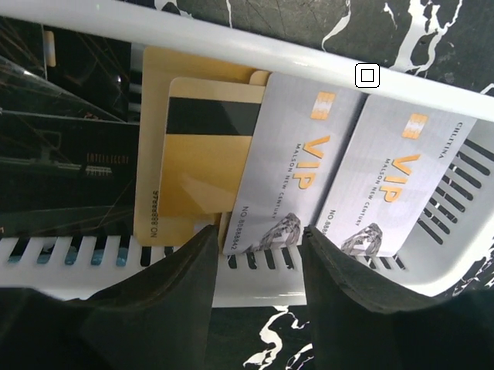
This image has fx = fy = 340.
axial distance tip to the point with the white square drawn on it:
10 millimetres
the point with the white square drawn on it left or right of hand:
right
